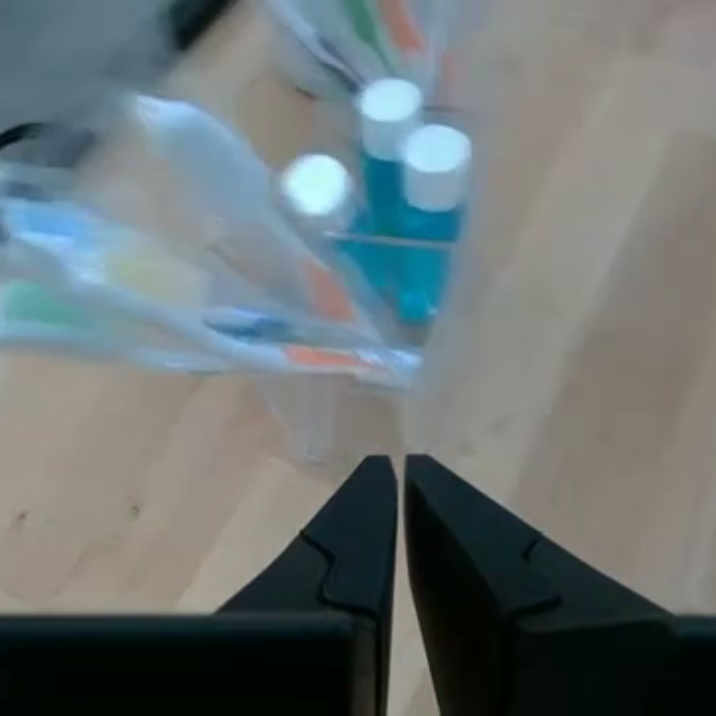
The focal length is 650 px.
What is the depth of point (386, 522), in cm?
8.0
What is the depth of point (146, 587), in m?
0.254
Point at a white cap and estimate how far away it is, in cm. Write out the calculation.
Position in the image: (436, 148)
Edge pixels: (437, 126), (437, 209)
Size in the image = 209 - 126 = 83 px
Real size ≈ 2.8 cm
Distance from the camera = focal length · real size / size in the image = 650 · 2.8 / 83 = 21.9 cm
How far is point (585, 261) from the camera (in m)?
0.300
